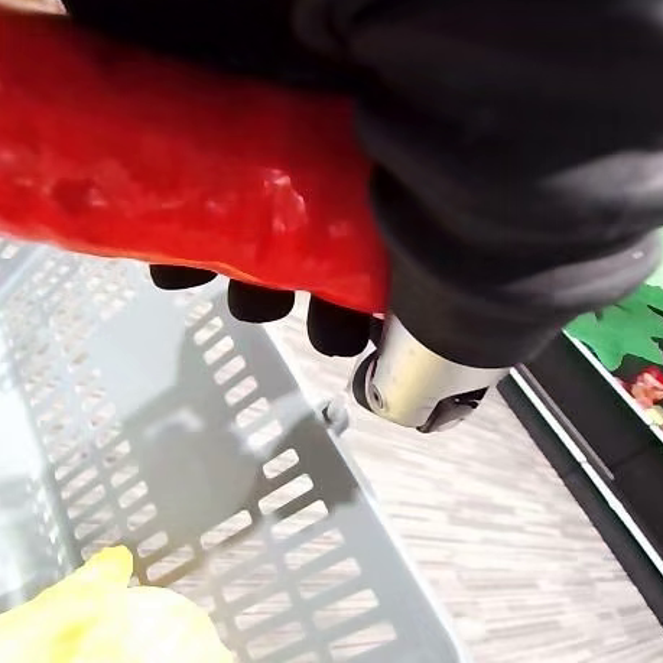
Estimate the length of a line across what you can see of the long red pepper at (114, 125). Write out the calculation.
Real span ≈ 3.8 cm
Opposite edges: (86, 250), (132, 48)
Apparent span = √((132 − 86)² + (250 − 48)²) = 207 px
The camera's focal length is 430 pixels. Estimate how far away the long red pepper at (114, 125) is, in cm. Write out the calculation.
Depth = focal length × real span / apparent span = 430 × 3.8 / 207 = 7.9 cm
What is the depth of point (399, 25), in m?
0.052
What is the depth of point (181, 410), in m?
0.253
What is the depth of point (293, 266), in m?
0.093
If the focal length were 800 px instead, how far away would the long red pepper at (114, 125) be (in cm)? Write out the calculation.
Depth = focal length × real span / apparent span = 800 × 3.8 / 207 = 14.7 cm
